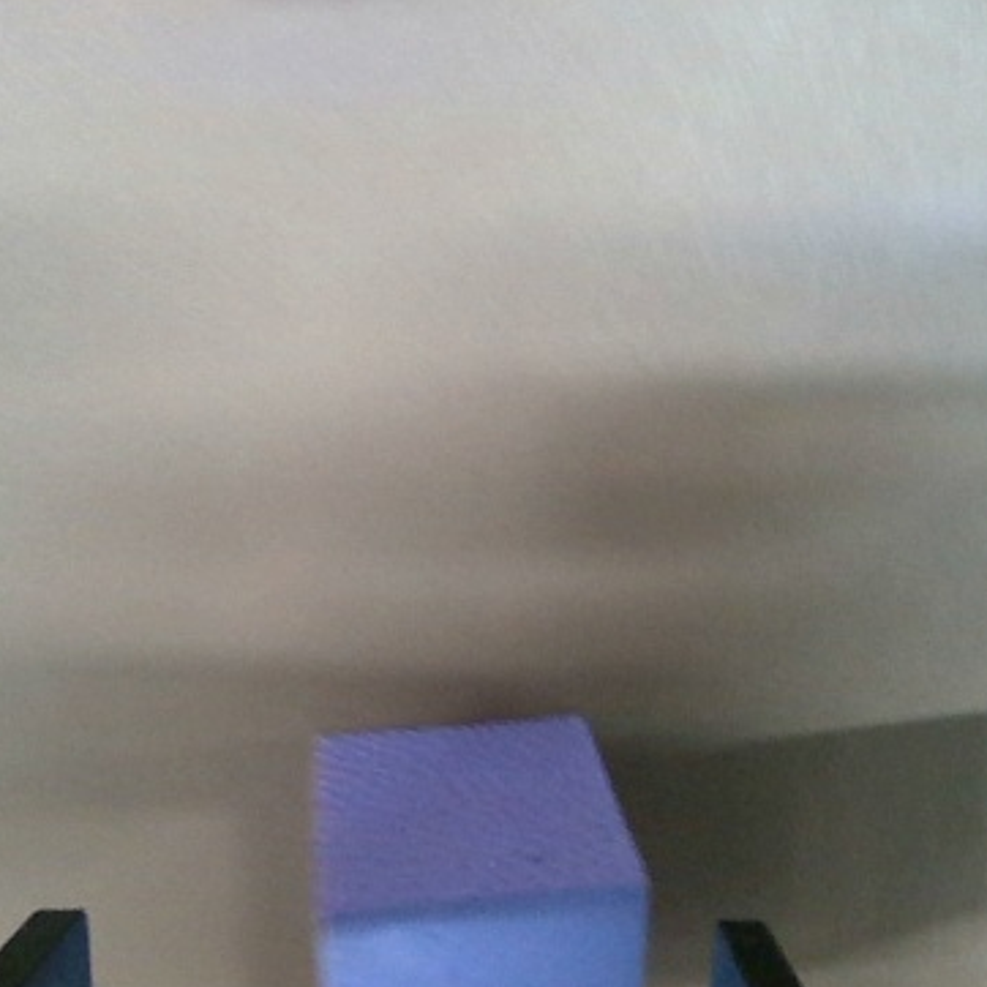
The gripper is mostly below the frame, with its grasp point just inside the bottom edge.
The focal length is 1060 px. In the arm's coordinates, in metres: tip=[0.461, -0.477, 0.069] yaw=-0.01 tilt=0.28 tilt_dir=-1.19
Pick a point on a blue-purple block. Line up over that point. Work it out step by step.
Blue-purple block: pixel (481, 887)
Going straight down, the gripper lands at: (399, 934)
Gap right in the image ≈ 0.014 m
Gap up in the image ≈ 0.006 m
Image right, in the arm's axes = (cos(yaw), sin(yaw)) = (cos(-0.01), sin(-0.01)) = (1.000, -0.010)
Image up, in the arm's axes = (-sin(yaw), cos(yaw)) = (0.010, 1.000)
Move = gap right · image right + gap up · image up = 0.014 · (1.000, -0.010) + 0.006 · (0.010, 1.000) = (0.014, 0.006) m
New position = tip + move = (0.461, -0.477) + (0.014, 0.006) = (0.475, -0.471) m
Length of the move = √(0.014² + 0.006²) = 0.015 m
Lined up to begin with (within 0.02 m)? 0.015 < 0.02, so yes
